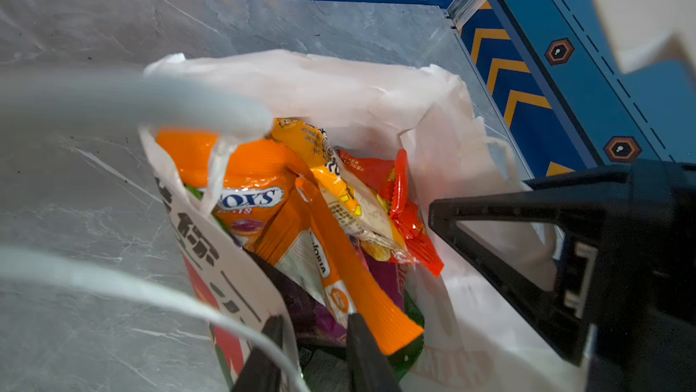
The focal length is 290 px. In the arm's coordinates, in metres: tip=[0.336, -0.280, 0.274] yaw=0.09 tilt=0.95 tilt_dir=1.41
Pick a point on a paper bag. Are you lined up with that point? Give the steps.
Paper bag: at (361, 102)
Where the gripper would land if lowered vertically: (236, 321)
Offset right in the image ≈ 0.036 m
Offset up in the image ≈ 0.108 m
Image right, in the arm's axes = (cos(yaw), sin(yaw)) = (cos(0.09), sin(0.09)) = (0.996, 0.090)
Image up, in the arm's axes = (-sin(yaw), cos(yaw)) = (-0.090, 0.996)
Move = offset right · image right + offset up · image up = 0.036 · (0.996, 0.090) + 0.108 · (-0.090, 0.996) = (0.026, 0.111) m
New position = tip + move = (0.336, -0.280) + (0.026, 0.111) = (0.362, -0.169) m
Length of the move = √(0.026² + 0.111²) = 0.114 m
Lined up (within 0.02 m)? 0.114 ≥ 0.02, so no
